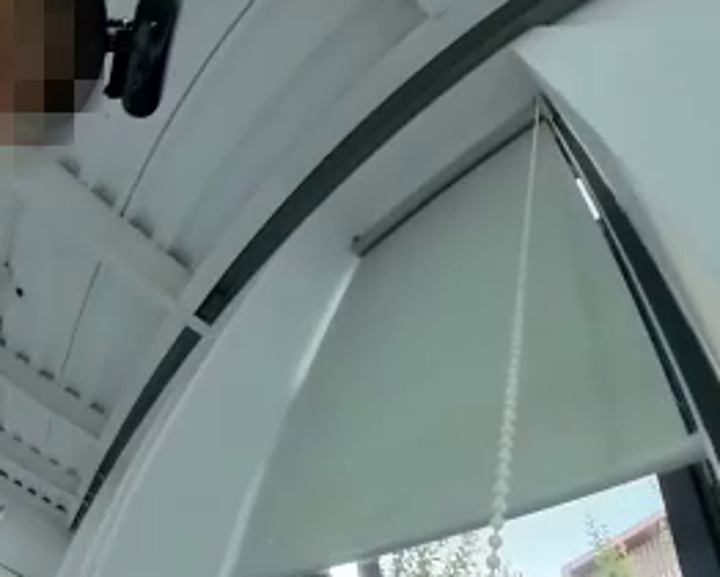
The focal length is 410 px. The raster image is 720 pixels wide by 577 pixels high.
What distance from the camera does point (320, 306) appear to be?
1.132m

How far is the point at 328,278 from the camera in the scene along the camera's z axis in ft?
3.990

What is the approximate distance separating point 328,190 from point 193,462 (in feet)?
3.612

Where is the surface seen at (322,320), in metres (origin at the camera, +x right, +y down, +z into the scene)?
(-0.096, 0.079, 1.100)

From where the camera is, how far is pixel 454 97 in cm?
113.0

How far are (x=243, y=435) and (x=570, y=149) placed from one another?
0.832 meters

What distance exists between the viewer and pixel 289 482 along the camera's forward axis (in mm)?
646

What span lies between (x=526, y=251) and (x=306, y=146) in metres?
0.980

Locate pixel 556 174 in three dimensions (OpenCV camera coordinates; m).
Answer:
(0.337, -0.221, 0.705)

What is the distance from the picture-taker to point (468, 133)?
1.139 metres

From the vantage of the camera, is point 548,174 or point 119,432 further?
point 119,432

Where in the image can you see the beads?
(507,438)

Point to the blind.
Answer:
[457, 386]

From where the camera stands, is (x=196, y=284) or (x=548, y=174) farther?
(x=196, y=284)

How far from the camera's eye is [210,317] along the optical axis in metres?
2.003

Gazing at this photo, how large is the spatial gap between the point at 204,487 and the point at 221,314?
1396mm

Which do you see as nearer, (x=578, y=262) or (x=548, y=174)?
(x=578, y=262)

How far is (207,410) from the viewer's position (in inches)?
29.90

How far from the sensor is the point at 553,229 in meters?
0.576
